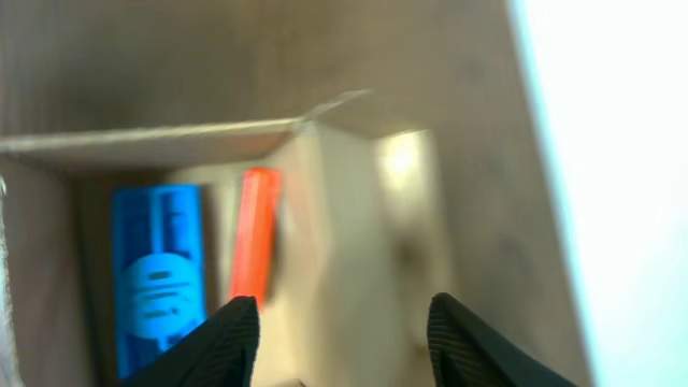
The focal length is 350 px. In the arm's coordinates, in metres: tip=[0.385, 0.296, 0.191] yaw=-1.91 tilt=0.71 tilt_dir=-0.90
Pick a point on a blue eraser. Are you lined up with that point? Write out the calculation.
Blue eraser: at (156, 211)
Spot straight below the gripper: (241, 275)
Offset right in the image ≈ -0.057 m
Offset up in the image ≈ 0.042 m
Image right, in the arm's axes = (cos(yaw), sin(yaw)) = (cos(-1.91), sin(-1.91)) = (-0.333, -0.943)
Image up, in the arm's axes = (-sin(yaw), cos(yaw)) = (0.943, -0.333)
Move = offset right × image right + offset up × image up = -0.057 × (-0.333, -0.943) + 0.042 × (0.943, -0.333) = (0.059, 0.040) m
Goal = tip + move = (0.385, 0.296) + (0.059, 0.040) = (0.444, 0.336) m
Length of the move = √(0.059² + 0.040²) = 0.071 m
Lined up (within 0.02 m)? 0.071 ≥ 0.02, so no
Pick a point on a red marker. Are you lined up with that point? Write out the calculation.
Red marker: at (252, 248)
Spot straight below the gripper: (241, 275)
Offset right in the image ≈ 0.006 m
Offset up in the image ≈ 0.018 m
Image right, in the arm's axes = (cos(yaw), sin(yaw)) = (cos(-1.91), sin(-1.91)) = (-0.333, -0.943)
Image up, in the arm's axes = (-sin(yaw), cos(yaw)) = (0.943, -0.333)
Move = offset right × image right + offset up × image up = 0.006 × (-0.333, -0.943) + 0.018 × (0.943, -0.333) = (0.015, -0.012) m
Goal = tip + move = (0.385, 0.296) + (0.015, -0.012) = (0.400, 0.284) m
Length of the move = √(0.015² + (-0.012)²) = 0.019 m
Lined up (within 0.02 m)? 0.019 < 0.02, so yes
